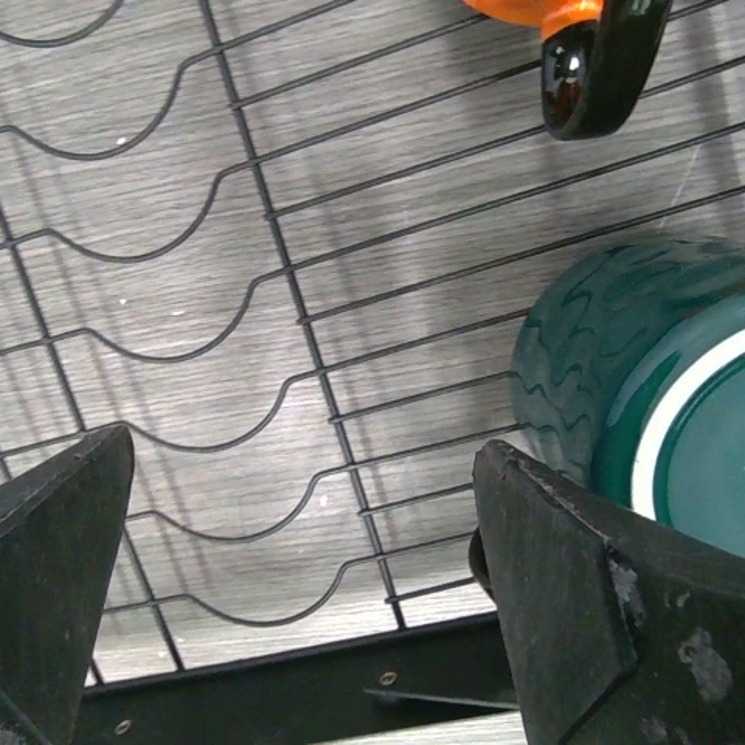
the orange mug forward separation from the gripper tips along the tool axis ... 6.1 centimeters
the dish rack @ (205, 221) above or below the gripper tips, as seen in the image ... Above
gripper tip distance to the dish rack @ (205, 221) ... 10.2 centimeters
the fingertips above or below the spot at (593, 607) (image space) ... Above
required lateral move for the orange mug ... Right
